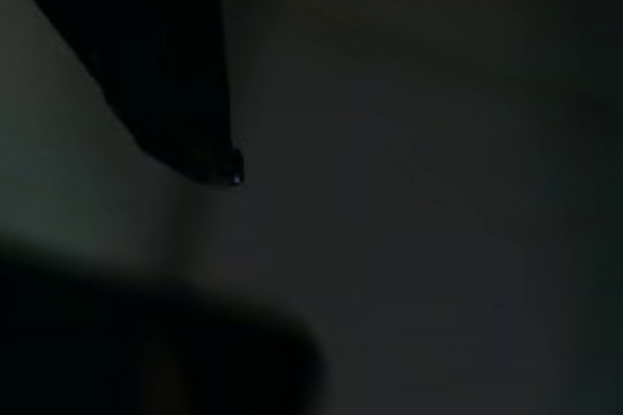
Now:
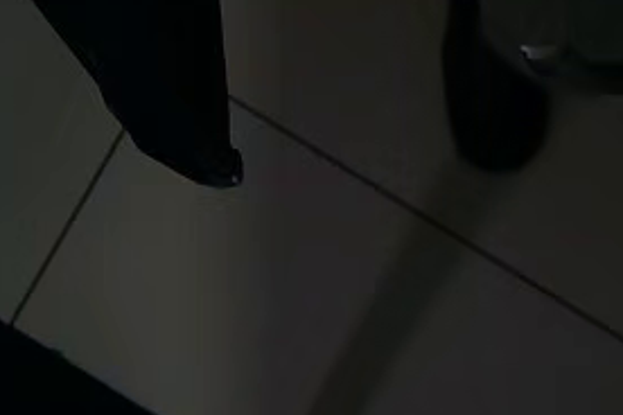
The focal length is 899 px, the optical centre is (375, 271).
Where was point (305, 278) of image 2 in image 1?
hidden
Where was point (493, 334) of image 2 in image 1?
[308, 86]
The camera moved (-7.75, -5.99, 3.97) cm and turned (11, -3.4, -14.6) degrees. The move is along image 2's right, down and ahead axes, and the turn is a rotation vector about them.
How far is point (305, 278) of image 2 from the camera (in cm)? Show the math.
Same point in image 1: hidden, so can't triangulate
Depth by eye ≈ 67.0 cm
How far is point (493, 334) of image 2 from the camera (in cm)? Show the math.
Same point in image 1: (308, 86)
Lens distortion: small
With the camera's turn undone = (308, 86) rotated by (-11, 3.4, 14.6) degrees = (388, 256)
Disparity in x = 388 - 493 = -105 px
Pixels from centre = 388 - 375 = 13 px
Depth = (focal length × move right - pixels from centre × move ahead) / disparity = (899 × (-7.75) - 13 × 3.97) / (-105) = (-6967.25 - 51.61) / (-105) = -7018.86 / (-105) = 66.8 cm
